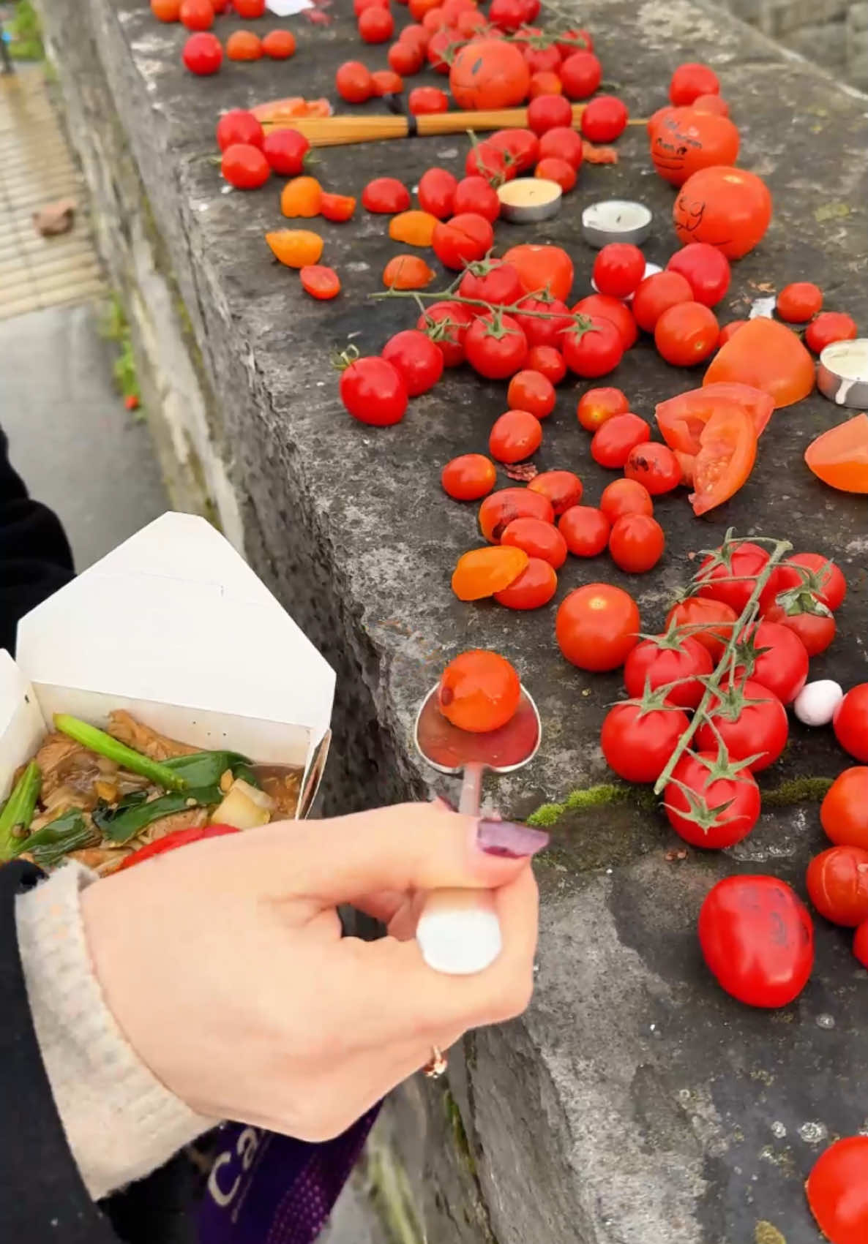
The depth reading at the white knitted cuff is 18 inches.
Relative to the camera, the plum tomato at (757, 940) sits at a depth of 21 inches.
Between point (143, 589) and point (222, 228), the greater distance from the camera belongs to point (222, 228).
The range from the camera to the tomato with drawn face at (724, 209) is 33 inches.
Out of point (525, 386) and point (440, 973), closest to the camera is point (440, 973).
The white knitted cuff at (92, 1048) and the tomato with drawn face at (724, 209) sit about 22 inches from each other.
